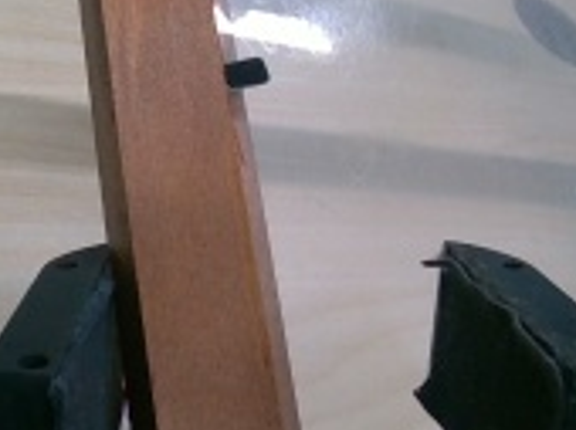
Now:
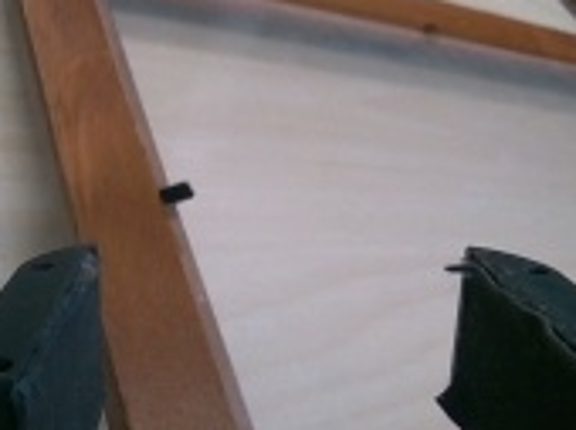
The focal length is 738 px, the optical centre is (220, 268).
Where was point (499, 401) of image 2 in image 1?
on the gripper
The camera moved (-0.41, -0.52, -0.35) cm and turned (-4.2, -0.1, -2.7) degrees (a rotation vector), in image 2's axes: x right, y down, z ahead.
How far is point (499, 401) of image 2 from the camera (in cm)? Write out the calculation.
Match in image 1: it moves with the camera, so can't triangulate
Estimated depth ≈ 9.1 cm
